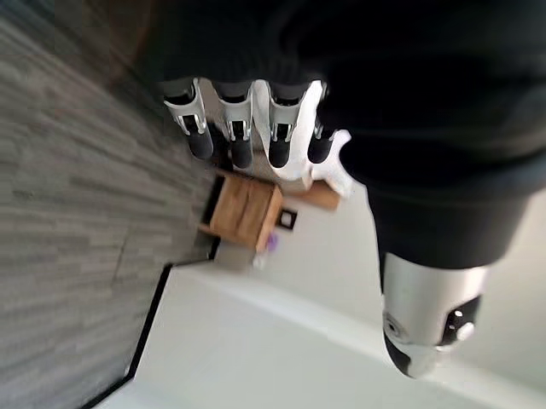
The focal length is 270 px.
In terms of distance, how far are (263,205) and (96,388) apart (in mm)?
996

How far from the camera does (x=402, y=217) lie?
0.067 meters

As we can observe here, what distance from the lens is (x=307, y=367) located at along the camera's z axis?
3.355 feet

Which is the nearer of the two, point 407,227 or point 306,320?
point 407,227

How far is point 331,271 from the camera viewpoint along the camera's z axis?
149.3 cm

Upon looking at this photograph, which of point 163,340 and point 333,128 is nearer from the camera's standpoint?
point 333,128

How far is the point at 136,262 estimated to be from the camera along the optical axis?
99.6 cm

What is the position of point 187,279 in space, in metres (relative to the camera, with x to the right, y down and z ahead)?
(-0.384, 0.256, 1.136)

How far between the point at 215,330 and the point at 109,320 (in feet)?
1.255

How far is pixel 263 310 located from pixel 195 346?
0.312 metres

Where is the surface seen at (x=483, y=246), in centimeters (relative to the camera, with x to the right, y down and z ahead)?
(4.9, 0.6, 6.3)

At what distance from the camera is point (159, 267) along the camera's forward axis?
3.691ft

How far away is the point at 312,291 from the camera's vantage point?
4.900ft

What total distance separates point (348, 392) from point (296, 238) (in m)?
0.775

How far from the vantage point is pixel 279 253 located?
5.055ft

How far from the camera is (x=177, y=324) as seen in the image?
1.109 meters

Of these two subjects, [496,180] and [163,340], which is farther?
[163,340]

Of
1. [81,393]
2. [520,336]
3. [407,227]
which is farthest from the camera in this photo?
[520,336]

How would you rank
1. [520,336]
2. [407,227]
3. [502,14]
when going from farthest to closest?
[520,336] > [407,227] > [502,14]

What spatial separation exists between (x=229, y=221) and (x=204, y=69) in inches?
50.74

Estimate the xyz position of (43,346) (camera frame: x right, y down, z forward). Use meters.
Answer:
(-0.677, 0.367, 0.768)

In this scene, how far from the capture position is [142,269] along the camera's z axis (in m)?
1.030

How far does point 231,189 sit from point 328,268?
0.688 metres
